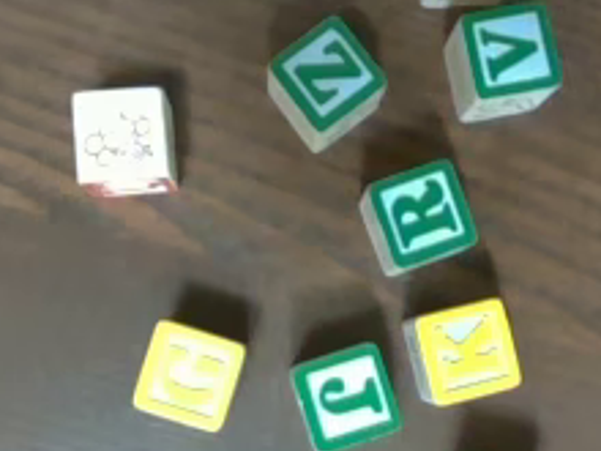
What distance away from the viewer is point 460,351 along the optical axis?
289 mm

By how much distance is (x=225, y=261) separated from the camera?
32.1 cm

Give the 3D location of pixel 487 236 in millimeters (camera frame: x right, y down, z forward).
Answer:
(68, 4, 325)

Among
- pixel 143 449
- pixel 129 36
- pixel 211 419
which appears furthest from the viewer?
pixel 129 36

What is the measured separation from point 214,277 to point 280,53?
85mm

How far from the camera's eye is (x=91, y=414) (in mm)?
312

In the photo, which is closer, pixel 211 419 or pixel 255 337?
pixel 211 419

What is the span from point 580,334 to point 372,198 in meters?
0.095

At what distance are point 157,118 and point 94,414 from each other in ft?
0.348

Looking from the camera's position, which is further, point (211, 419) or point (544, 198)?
point (544, 198)

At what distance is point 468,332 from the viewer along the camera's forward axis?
28.9cm

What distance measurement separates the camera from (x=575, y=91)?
334mm

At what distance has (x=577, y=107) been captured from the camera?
0.333m

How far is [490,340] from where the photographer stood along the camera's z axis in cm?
28.9

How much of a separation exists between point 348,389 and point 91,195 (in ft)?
0.384

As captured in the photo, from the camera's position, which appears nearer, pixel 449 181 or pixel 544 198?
pixel 449 181

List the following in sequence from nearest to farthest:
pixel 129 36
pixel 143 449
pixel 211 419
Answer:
pixel 211 419
pixel 143 449
pixel 129 36

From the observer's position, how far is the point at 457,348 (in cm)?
28.9

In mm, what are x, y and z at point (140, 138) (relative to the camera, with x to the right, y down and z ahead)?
(-52, -28, 295)

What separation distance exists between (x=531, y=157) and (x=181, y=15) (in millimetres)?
138

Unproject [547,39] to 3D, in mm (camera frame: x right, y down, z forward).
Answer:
(83, -61, 304)

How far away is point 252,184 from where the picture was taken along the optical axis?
326mm

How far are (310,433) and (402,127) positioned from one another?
0.118m
